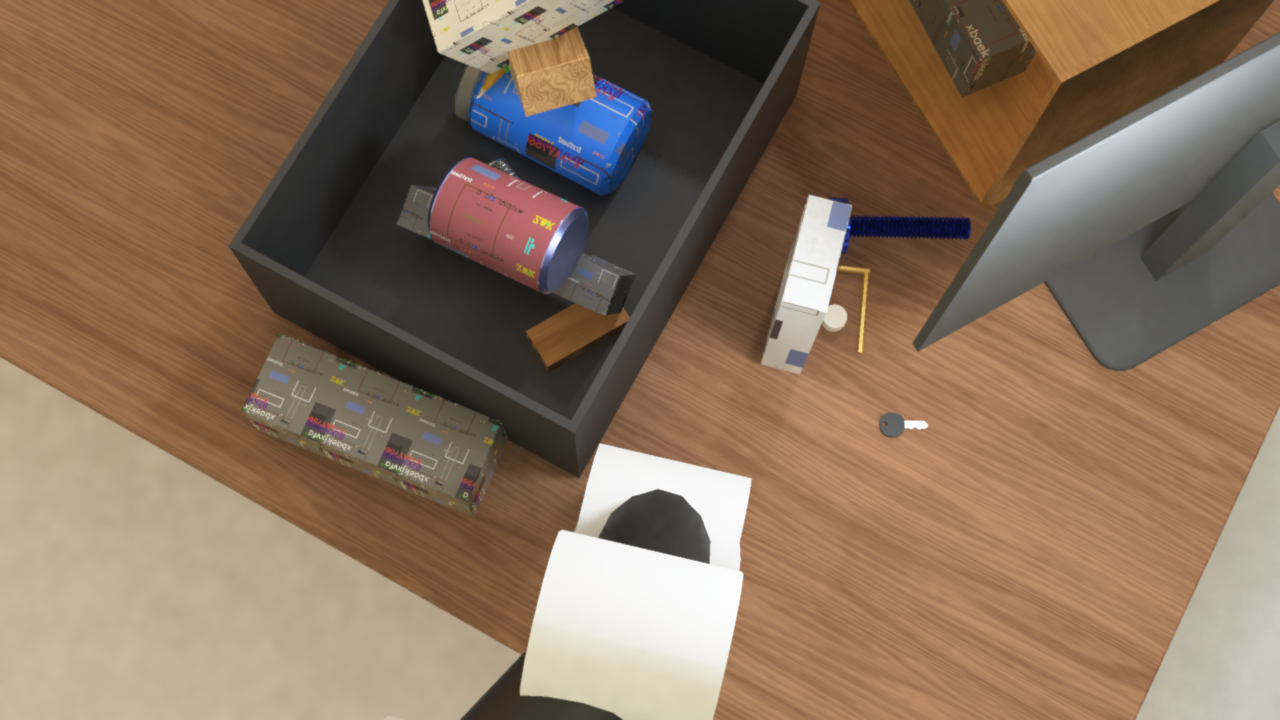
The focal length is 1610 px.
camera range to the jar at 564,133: 4.4 feet
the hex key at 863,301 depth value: 4.6 feet
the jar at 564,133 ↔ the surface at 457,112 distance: 0.3 feet
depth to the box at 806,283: 4.0 feet
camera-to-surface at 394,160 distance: 4.7 feet
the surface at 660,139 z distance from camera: 4.7 feet
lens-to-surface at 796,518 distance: 4.4 feet
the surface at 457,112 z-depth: 4.5 feet
